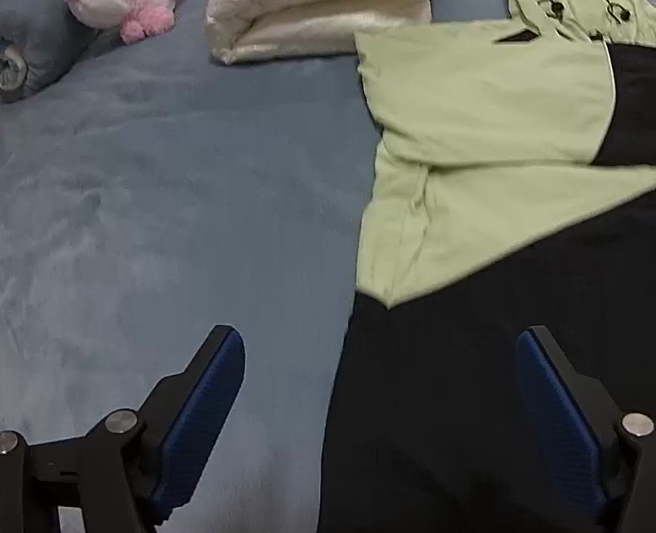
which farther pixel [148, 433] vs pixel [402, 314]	Pixel [402, 314].
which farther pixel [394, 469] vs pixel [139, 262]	Pixel [139, 262].
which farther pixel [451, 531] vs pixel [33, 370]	Pixel [33, 370].
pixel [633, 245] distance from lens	23.7 cm.
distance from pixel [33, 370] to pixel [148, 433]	26.3 cm.
